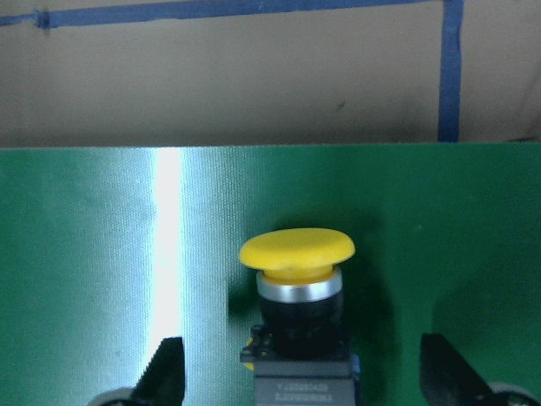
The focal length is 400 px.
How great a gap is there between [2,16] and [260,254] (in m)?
0.241

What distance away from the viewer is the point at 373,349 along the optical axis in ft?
0.519

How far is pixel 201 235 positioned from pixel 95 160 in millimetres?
56

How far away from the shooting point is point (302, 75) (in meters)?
0.222

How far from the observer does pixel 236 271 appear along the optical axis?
0.166m

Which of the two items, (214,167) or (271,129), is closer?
(214,167)

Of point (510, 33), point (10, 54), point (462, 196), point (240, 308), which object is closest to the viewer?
point (462, 196)

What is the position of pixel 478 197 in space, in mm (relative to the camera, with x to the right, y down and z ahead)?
(76, -2, 146)

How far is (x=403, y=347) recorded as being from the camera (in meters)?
0.156

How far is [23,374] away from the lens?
188 millimetres

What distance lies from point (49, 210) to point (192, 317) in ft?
0.263

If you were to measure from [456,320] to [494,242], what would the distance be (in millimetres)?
33

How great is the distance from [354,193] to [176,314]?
9.0 cm

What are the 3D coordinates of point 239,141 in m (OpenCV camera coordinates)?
(-0.018, -0.035, 0.231)

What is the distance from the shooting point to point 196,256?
168 mm

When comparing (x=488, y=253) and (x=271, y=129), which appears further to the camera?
(x=271, y=129)

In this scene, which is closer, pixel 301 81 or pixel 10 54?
pixel 301 81

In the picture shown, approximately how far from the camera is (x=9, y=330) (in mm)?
188

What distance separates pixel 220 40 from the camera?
8.99 inches

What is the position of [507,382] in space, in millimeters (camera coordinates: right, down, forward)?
(89, 67, 150)

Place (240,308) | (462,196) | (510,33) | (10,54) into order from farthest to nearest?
(10,54)
(510,33)
(240,308)
(462,196)

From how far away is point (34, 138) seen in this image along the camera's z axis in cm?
25.4

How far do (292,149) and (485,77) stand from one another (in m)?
0.122
